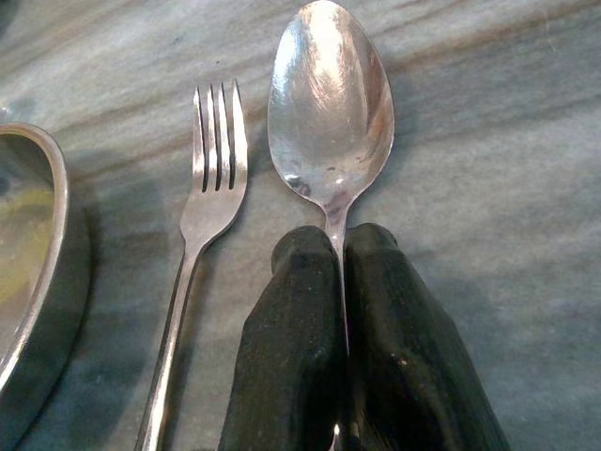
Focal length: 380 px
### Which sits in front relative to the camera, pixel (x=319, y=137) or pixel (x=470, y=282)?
pixel (x=470, y=282)

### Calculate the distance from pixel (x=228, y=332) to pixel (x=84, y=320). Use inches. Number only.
2

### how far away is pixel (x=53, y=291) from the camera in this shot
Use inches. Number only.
4

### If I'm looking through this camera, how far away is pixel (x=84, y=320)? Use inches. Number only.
5

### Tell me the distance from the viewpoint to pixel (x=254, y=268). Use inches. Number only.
4

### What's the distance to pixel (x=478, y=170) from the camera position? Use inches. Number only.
4

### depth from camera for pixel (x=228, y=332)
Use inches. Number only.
4

